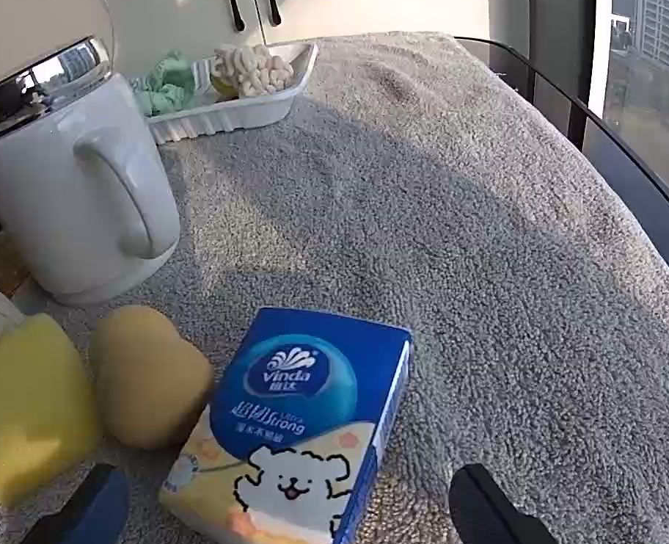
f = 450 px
Quick check: how far is the tan pear-shaped sponge at (149, 385) from pixel (17, 490)? Reply in plain English.
Answer: The Euclidean distance from the tan pear-shaped sponge at (149, 385) to pixel (17, 490) measures 0.074 m.
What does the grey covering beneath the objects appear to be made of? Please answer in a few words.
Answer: Soft, fuzzy towel-like fabric.
i need the depth for the tan pear-shaped sponge at (149, 385)
Reply in plain English.
Answer: The tan pear-shaped sponge at (149, 385) lies at roughly 0.124 m from the camera.
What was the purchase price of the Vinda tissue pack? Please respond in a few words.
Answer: The photo cannot tell.
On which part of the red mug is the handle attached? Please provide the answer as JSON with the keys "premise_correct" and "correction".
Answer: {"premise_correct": false, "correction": "The mug is white, not red; its handle is attached to its side."}
